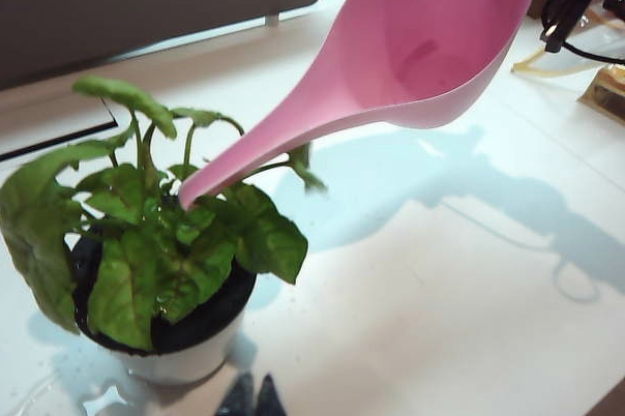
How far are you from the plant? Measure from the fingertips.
17.7 centimeters
